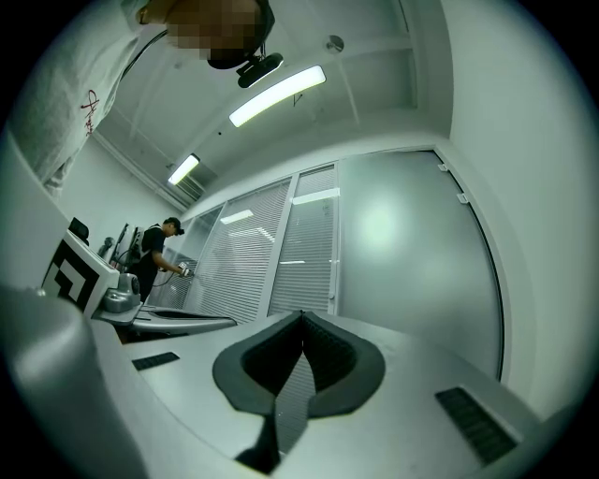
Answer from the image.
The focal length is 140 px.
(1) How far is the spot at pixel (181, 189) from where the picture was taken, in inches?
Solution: It's 103.7 inches away.
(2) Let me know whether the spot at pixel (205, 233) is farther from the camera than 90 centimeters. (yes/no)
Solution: Yes.
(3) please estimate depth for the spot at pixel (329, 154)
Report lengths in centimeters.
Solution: I'd estimate 125.3 centimeters.
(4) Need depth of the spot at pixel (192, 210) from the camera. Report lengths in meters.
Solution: The spot at pixel (192, 210) sits about 2.677 meters away.
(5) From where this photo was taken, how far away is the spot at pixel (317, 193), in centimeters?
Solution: Around 107.7 centimeters.
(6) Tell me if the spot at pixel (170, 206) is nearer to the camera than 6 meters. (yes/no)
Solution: Yes.
